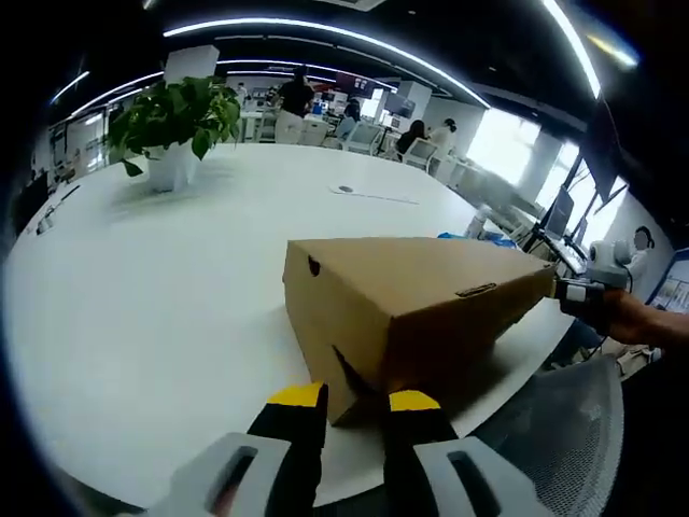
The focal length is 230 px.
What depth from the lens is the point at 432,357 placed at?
10.2 cm

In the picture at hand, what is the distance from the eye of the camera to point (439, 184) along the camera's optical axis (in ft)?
3.38

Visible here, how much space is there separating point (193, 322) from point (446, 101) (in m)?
6.16

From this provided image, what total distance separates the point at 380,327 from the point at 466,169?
4967 millimetres

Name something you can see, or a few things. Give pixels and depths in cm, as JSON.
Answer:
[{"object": "white counter", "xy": [162, 291], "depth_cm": 21.3}]

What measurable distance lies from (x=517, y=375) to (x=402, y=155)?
9.988ft

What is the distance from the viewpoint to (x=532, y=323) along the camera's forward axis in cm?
37.5

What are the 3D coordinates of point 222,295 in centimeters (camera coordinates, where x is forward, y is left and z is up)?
(24.2, 16.1, -1.8)

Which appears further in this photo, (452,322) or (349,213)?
(349,213)

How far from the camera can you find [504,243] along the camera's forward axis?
0.50 metres

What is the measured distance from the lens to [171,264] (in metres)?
0.25

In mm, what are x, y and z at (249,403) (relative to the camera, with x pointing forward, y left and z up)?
(167, 95, -110)

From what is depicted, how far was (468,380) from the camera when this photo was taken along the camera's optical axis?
9.54 inches

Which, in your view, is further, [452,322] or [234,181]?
[234,181]

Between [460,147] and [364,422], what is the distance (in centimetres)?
545.3

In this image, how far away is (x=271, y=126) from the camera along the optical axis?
7.246ft

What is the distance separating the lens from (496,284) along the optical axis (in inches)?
4.72

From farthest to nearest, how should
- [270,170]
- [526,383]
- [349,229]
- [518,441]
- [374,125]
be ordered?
[374,125], [270,170], [349,229], [526,383], [518,441]
